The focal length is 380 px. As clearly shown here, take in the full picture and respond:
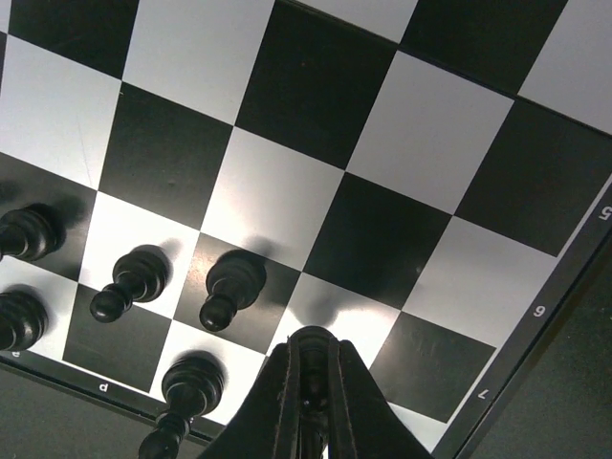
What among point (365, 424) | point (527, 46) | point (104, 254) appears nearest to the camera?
point (365, 424)

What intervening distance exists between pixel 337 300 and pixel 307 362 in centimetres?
2.6

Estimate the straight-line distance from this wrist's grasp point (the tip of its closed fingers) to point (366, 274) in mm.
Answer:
28

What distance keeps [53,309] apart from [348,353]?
0.099m

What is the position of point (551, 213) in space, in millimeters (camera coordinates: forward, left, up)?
(98, -66, 4)

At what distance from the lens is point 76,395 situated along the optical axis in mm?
131

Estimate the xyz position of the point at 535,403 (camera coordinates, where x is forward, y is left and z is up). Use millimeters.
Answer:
(133, -84, -62)

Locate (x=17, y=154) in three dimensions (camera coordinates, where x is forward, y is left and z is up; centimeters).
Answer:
(10.5, 8.1, 2.2)

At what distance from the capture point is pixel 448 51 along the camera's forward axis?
0.089m

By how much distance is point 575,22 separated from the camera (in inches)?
3.34

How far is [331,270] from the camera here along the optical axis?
4.24 inches

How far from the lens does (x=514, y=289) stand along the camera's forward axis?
105 mm

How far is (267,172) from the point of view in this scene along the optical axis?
101 mm

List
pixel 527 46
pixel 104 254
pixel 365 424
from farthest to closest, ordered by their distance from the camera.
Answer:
pixel 104 254, pixel 527 46, pixel 365 424

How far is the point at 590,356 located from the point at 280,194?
0.391 ft

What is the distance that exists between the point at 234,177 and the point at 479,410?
0.345 feet

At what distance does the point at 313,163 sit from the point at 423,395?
3.18 inches

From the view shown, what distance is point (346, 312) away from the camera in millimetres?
111

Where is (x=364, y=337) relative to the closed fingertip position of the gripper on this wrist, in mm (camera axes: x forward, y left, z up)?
(18, -16, 1)

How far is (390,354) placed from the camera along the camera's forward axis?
0.114 m

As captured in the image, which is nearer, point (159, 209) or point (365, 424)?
point (365, 424)

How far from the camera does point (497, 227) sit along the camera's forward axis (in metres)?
0.100

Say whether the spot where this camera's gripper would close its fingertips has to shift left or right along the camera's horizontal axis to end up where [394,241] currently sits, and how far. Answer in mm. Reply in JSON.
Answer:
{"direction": "right", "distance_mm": 23}

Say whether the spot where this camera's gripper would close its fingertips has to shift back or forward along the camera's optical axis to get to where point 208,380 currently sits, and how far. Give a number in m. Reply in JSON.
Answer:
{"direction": "forward", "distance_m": 0.021}

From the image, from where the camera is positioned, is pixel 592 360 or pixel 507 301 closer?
pixel 507 301

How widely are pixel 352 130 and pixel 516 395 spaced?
112mm
